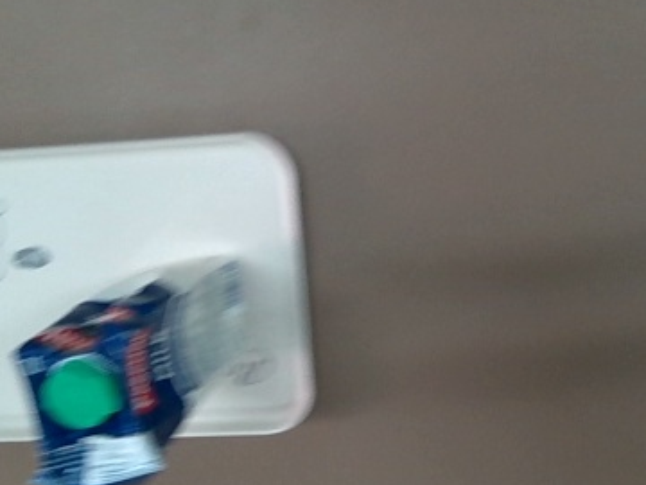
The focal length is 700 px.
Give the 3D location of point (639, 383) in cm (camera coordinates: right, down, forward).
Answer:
(23.1, 10.3, 48.8)

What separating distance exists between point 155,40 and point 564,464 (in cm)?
42.6

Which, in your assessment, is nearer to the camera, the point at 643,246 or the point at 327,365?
the point at 643,246

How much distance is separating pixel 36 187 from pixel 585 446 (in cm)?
44.8

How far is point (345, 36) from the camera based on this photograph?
1.558 ft

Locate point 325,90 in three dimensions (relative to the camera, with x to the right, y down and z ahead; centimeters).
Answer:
(0.2, -10.3, 48.2)

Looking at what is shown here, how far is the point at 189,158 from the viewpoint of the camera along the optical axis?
1.642ft

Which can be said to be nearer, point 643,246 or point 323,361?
point 643,246

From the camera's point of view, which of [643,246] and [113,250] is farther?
[113,250]

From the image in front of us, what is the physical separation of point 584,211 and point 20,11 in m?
0.41

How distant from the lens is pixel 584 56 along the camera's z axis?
0.46 metres

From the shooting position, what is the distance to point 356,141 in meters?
0.48

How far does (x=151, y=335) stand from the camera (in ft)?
1.17

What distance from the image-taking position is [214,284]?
479 millimetres

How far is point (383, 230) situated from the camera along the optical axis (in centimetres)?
49.3

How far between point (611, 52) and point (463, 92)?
9.9 cm

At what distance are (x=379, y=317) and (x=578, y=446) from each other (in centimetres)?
17.9

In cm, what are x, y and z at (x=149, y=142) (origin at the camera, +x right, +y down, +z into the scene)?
(-12.2, -7.0, 50.3)

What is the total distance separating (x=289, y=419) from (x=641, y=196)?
0.30 metres

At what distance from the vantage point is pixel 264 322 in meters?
0.51

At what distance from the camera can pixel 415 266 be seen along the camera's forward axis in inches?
19.48
